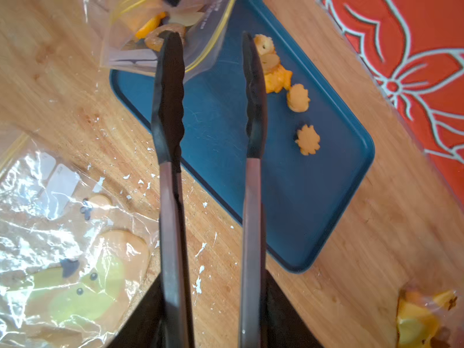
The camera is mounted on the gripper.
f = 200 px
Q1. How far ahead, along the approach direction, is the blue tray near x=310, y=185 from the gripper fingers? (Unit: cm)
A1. 21.4cm

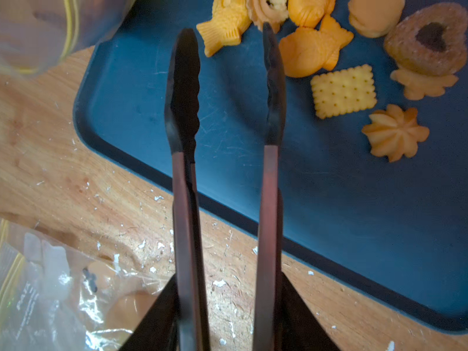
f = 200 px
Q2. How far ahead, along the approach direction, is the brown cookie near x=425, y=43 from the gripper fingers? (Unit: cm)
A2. 10.1cm

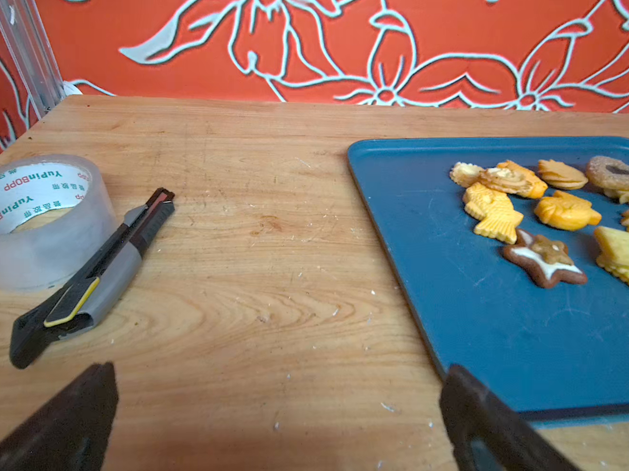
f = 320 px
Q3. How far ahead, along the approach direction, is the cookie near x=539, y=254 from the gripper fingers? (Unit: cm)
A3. 13.0cm

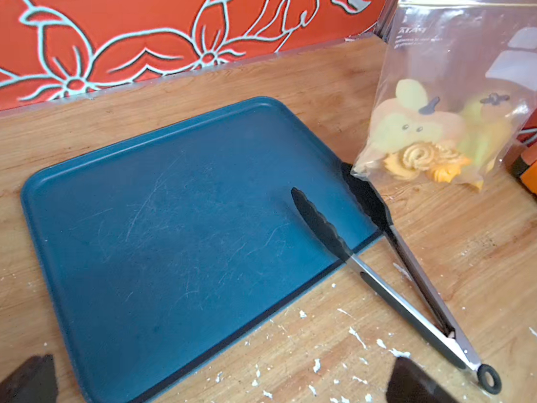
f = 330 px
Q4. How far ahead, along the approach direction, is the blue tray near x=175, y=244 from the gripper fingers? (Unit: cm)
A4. 22.9cm

